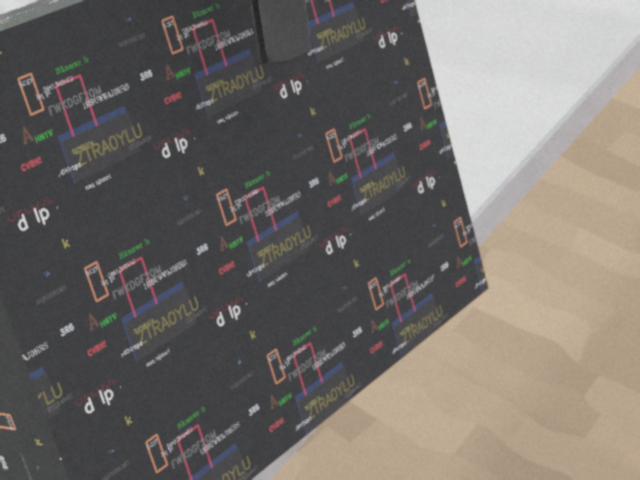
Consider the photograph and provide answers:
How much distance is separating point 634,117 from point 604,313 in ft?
1.123

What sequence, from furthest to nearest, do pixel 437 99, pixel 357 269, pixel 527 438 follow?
pixel 527 438, pixel 437 99, pixel 357 269

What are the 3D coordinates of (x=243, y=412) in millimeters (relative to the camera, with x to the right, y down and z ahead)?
(-25, 58, 438)

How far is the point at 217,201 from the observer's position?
430 mm

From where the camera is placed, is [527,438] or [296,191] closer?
[296,191]

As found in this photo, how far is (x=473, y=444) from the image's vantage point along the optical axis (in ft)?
4.319

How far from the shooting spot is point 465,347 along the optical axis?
4.606ft

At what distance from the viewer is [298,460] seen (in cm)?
130.0

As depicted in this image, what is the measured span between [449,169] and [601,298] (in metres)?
0.970

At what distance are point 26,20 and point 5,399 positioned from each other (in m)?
0.111

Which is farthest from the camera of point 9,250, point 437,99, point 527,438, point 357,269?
point 527,438

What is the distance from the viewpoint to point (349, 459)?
130.2 cm

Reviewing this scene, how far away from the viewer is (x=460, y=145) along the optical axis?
66.8 centimetres

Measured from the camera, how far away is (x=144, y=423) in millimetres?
406

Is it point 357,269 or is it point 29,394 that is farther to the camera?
point 357,269

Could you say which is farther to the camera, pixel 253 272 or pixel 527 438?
pixel 527 438

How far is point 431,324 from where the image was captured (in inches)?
20.31

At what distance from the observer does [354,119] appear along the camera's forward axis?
482 mm

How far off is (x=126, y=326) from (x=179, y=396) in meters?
0.032

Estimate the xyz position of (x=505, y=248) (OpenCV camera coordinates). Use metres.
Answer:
(0.213, 0.010, 1.507)

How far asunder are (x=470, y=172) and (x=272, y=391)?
0.240m

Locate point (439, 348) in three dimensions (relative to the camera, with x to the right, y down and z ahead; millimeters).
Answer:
(128, 116, 1403)

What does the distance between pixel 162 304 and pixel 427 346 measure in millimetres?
1010
